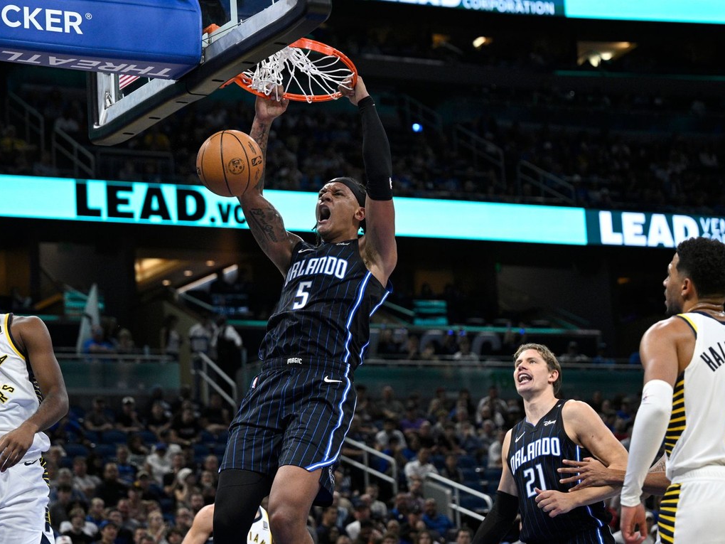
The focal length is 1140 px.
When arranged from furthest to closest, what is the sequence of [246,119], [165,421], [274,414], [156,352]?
[246,119] → [156,352] → [165,421] → [274,414]

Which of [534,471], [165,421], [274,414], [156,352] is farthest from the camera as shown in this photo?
[156,352]

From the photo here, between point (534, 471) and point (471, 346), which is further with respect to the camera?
point (471, 346)

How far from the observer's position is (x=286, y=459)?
17.8 ft

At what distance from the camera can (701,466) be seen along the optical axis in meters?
4.44

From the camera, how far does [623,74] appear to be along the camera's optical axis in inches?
1317

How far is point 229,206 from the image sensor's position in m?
24.1

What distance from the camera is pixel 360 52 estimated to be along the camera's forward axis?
30.4m

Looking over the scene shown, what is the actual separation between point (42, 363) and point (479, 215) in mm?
21337

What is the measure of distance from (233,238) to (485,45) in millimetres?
12143

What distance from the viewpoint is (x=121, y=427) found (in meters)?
16.5

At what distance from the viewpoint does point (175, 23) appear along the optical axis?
6.33 m

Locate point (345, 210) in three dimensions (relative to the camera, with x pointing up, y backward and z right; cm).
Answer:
(34, -623, -10)

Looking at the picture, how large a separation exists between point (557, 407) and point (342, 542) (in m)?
5.95

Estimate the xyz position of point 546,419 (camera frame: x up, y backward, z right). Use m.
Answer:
(-0.88, -6.83, 1.09)

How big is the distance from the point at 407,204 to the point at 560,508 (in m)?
19.8

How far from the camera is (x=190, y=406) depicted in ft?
55.8

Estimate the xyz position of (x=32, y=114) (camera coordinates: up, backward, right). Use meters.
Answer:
(3.50, -25.17, -7.31)

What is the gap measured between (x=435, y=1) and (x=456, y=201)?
22.3ft

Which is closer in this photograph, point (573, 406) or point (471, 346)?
point (573, 406)

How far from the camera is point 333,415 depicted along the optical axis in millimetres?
5650

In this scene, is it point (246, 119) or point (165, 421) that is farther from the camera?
point (246, 119)

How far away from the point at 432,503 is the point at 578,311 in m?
18.4
